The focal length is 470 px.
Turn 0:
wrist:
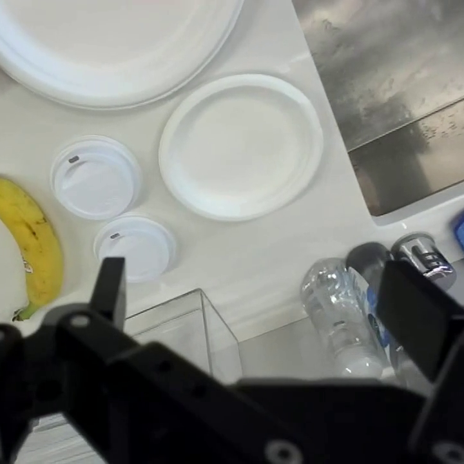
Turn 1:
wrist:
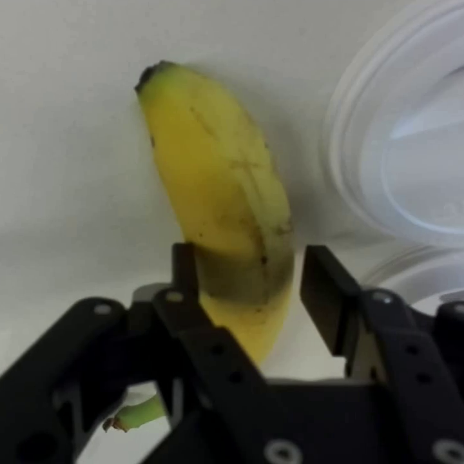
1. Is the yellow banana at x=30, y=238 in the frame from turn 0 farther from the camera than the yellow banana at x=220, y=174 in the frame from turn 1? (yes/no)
Yes.
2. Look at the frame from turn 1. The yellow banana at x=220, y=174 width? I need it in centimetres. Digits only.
3.7
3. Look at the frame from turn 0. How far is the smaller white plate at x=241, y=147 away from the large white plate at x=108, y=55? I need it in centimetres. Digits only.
14.6
